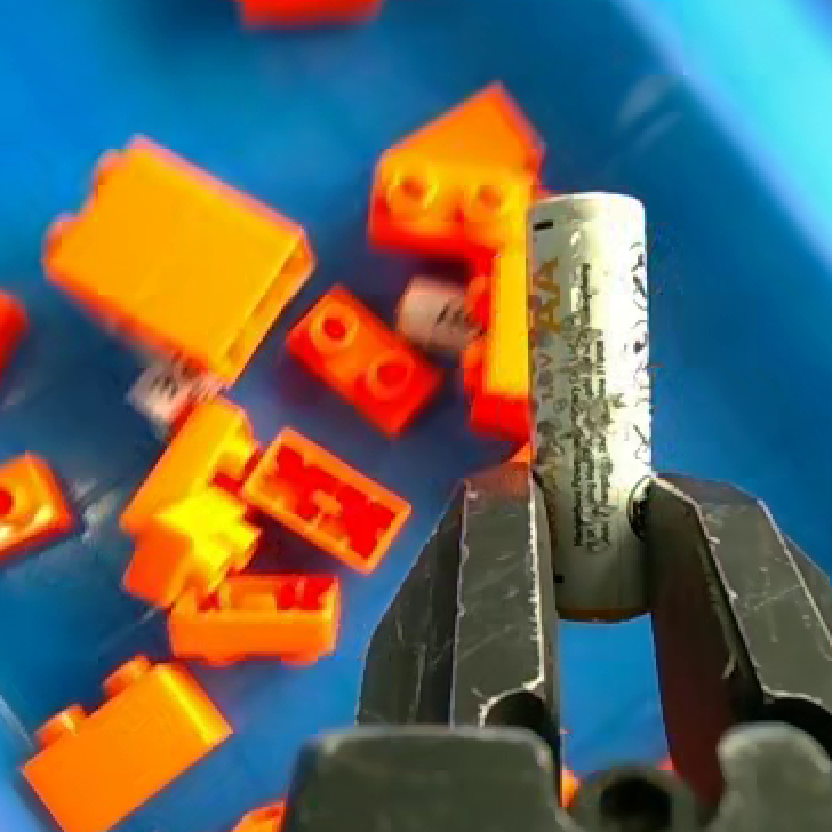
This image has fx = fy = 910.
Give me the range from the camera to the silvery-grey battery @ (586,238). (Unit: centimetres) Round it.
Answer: Approx. 11 centimetres.
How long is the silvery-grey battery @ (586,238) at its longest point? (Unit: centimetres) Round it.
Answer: Approx. 5 centimetres.
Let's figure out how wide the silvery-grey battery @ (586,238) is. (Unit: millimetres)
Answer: Approx. 14 millimetres.
